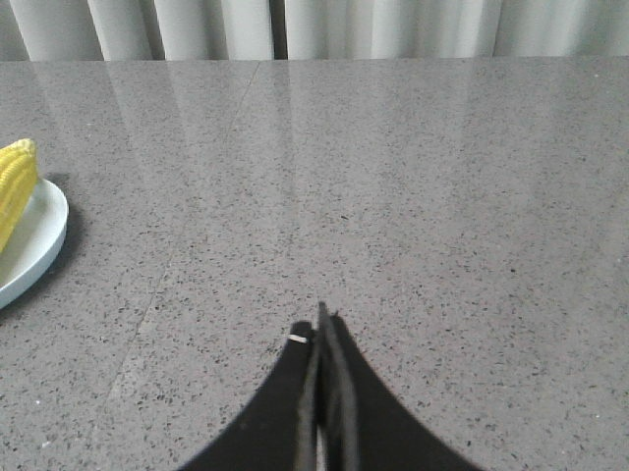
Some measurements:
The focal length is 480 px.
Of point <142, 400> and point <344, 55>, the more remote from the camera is point <344, 55>.
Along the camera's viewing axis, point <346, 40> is 674 millimetres out.
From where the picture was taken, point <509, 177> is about 412 millimetres away.
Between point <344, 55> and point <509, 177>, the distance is 360 millimetres.
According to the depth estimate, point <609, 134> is 462 millimetres from the camera.
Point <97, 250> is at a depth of 355 millimetres.
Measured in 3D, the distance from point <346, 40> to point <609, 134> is 359 millimetres.
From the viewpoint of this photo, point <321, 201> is 394 millimetres away.
